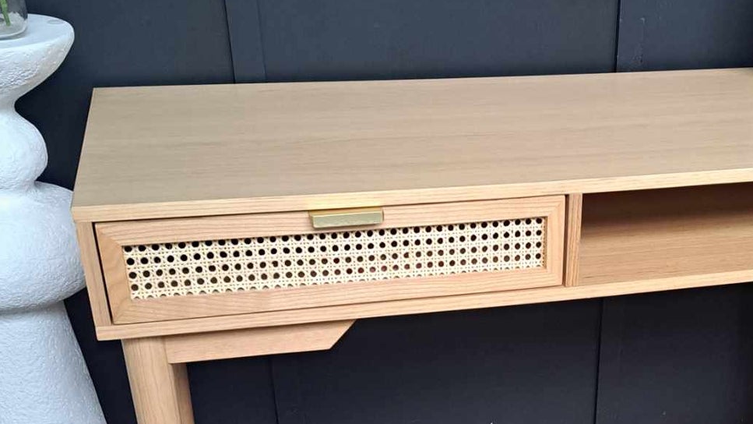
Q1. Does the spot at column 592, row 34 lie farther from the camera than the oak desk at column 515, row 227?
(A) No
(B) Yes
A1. B

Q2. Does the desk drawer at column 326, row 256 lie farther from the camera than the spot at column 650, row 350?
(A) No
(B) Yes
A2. A

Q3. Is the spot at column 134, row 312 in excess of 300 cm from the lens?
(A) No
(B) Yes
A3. A

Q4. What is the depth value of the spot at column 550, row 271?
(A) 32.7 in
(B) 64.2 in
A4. B

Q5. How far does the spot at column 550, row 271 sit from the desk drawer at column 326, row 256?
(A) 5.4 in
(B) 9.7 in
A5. B

